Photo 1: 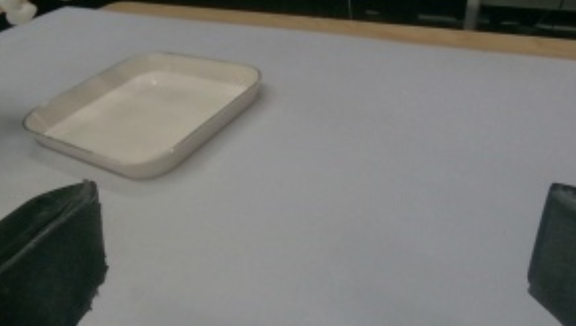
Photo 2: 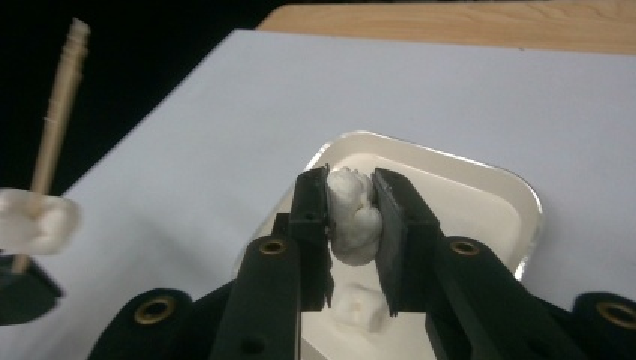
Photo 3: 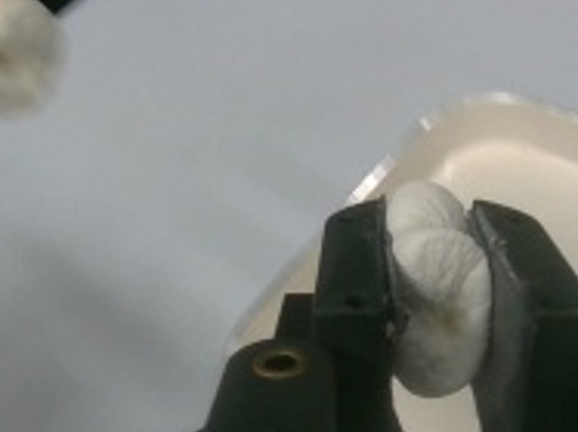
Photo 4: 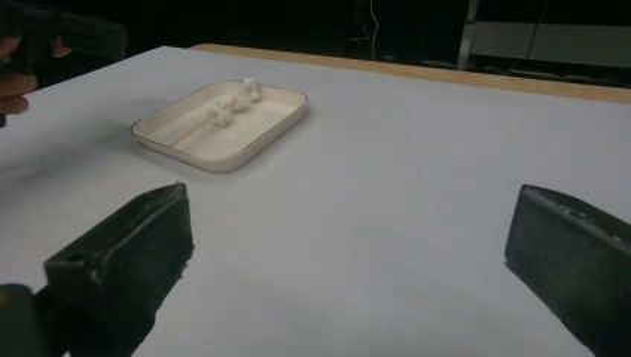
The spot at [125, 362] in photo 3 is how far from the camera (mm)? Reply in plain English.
I'd say 262 mm.
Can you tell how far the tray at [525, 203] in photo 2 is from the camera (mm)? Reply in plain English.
179 mm.
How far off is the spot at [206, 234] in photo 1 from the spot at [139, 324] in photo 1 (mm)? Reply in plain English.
They're about 60 mm apart.
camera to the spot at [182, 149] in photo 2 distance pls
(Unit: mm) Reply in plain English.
Close to 365 mm.
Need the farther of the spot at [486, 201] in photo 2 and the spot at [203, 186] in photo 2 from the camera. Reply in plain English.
The farther one is the spot at [203, 186] in photo 2.
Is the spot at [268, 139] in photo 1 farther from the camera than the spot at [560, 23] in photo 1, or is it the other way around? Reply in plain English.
The spot at [560, 23] in photo 1 is the farther one.
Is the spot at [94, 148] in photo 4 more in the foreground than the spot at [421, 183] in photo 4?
No.
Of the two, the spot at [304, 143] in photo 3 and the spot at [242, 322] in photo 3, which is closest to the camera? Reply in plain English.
Going with the spot at [242, 322] in photo 3.
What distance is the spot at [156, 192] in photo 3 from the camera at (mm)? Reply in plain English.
It's about 316 mm away.
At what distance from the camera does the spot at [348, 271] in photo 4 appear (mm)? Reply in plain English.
That's 196 mm.
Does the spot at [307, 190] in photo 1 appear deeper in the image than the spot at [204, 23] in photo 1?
No.
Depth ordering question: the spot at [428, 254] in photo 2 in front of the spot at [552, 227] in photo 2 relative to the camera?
Yes.
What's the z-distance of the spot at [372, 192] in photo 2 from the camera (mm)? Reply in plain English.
The spot at [372, 192] in photo 2 sits about 101 mm away.
